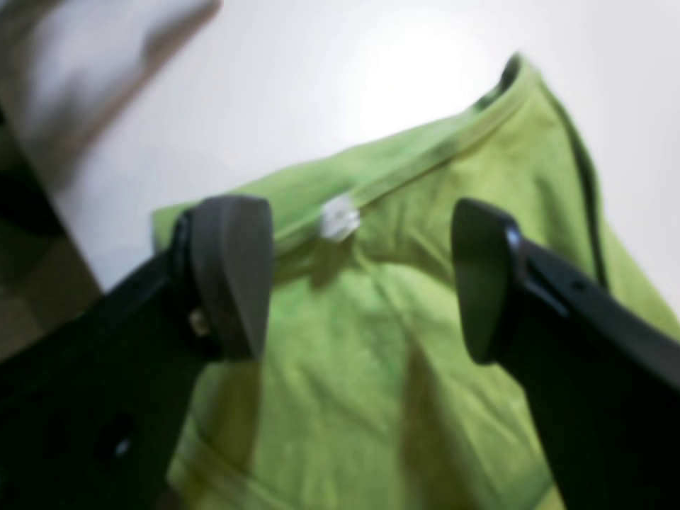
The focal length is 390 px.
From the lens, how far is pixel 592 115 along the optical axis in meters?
0.196

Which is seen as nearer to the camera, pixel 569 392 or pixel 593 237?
pixel 569 392

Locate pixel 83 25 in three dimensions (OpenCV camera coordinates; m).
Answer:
(-0.139, -0.125, 0.217)

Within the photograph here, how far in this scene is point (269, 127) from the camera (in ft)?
0.657

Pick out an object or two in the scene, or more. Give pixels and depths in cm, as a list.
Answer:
- small white neck label [338,217]: 16.4 cm

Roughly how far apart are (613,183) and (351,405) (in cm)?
16.8

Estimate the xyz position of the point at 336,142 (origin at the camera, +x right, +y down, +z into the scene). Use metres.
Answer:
(-0.001, -0.057, 0.197)

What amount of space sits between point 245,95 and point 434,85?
9.9cm

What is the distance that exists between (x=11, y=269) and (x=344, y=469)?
108.5 centimetres

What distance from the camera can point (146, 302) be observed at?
0.244 feet

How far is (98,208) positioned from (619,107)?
0.892 ft

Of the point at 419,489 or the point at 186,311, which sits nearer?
the point at 186,311

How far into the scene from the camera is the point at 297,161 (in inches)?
7.73

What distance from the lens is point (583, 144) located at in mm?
185

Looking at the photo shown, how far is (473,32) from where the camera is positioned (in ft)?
0.682

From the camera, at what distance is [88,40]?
21.5 cm

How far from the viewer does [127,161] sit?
0.656 ft

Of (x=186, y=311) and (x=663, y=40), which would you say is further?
(x=663, y=40)
